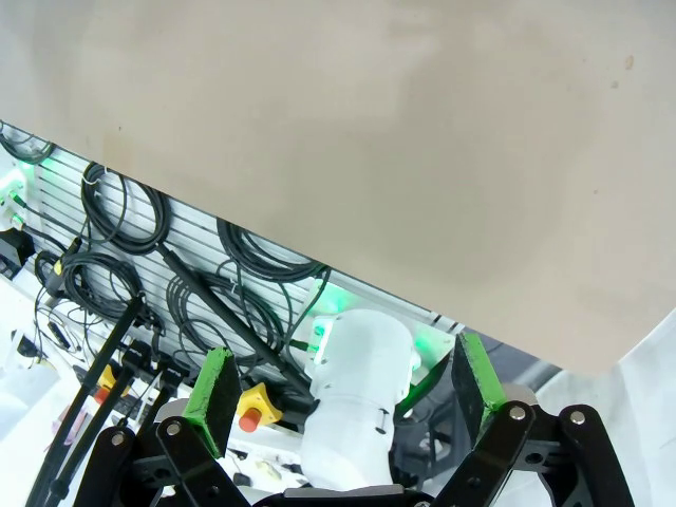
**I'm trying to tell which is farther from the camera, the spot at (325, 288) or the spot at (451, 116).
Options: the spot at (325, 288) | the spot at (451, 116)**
the spot at (325, 288)

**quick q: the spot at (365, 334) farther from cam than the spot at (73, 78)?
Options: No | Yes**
Yes

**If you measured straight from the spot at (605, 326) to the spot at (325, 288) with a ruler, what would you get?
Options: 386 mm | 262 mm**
386 mm

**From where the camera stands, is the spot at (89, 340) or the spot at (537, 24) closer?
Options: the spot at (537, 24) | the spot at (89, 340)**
the spot at (537, 24)

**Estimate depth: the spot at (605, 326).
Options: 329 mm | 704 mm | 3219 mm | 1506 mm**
329 mm

